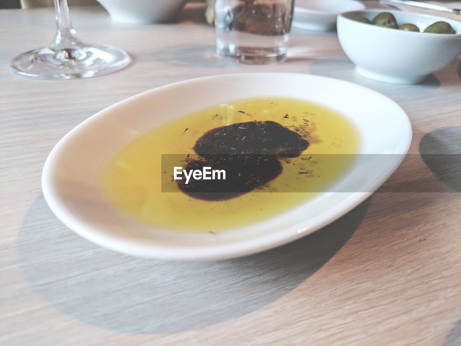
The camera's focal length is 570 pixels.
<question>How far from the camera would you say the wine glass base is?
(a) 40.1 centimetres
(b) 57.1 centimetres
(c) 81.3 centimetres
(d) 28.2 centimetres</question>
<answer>a</answer>
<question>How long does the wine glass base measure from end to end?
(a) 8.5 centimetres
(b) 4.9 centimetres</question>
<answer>a</answer>
